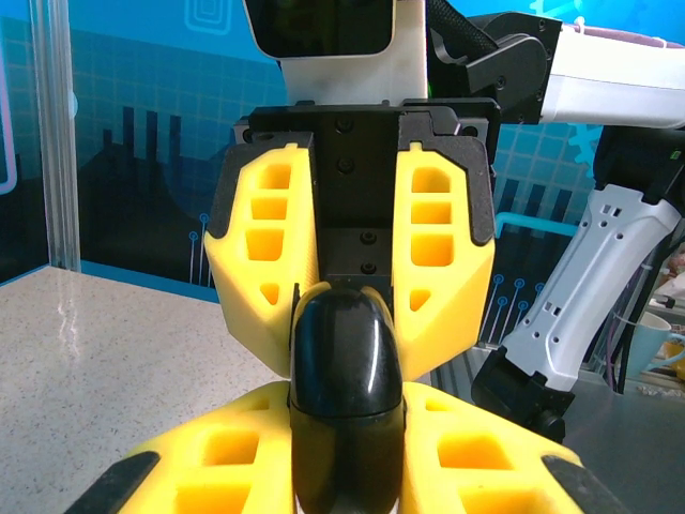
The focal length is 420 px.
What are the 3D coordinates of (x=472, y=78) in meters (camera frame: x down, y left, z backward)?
(-0.087, -0.064, -0.203)

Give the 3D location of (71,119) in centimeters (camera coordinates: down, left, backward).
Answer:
(-24.0, 47.5, -72.2)

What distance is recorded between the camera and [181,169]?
28.96 inches

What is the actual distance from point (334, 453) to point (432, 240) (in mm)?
58

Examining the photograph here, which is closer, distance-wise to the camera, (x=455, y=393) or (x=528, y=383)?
(x=528, y=383)

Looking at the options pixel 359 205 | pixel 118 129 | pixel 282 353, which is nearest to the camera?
pixel 282 353

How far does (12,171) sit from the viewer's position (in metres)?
0.675

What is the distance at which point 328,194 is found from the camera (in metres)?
0.156

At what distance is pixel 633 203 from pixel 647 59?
12.7 cm

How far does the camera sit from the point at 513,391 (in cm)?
40.0

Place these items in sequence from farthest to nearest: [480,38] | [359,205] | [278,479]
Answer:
[480,38]
[359,205]
[278,479]

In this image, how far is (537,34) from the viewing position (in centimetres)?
22.9

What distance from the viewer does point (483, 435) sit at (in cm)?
6.8

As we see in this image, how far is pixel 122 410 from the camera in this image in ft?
1.544

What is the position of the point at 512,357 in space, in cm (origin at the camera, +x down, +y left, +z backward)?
(10.0, -16.9, -41.4)

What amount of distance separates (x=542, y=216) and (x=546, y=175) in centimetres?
6.8

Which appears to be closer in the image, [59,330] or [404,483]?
[404,483]

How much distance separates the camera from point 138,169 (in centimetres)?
74.6

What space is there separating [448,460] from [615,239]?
0.380m

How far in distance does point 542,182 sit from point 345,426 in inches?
27.30

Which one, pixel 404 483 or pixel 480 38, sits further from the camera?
pixel 480 38

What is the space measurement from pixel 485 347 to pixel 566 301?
0.381m

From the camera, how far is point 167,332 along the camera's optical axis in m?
0.628
